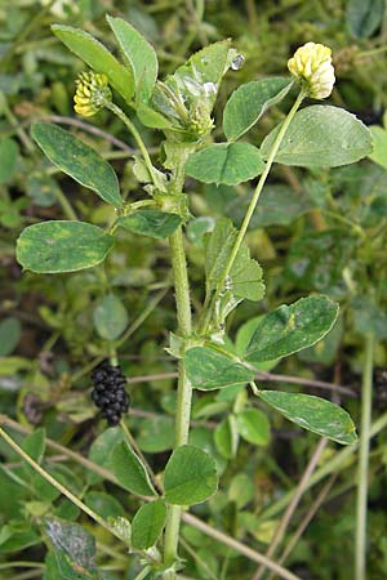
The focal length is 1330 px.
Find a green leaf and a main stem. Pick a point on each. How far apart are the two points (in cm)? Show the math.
Green leaf: pixel (320, 138), depth ≈ 17.7 cm
Main stem: pixel (182, 384), depth ≈ 18.3 cm
Offset in the image plane ≈ 3.8 cm
Depth offset = 18.3 - 17.7 = 0.6 cm
Total distance = √(offset in the image plane² + depth offset²) = √(3.8² + 0.6²) = 3.8 cm
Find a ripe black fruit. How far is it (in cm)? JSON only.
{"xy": [110, 392], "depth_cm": 21.8}
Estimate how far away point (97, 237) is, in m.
0.175
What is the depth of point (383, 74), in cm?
28.0
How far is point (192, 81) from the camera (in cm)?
17.5
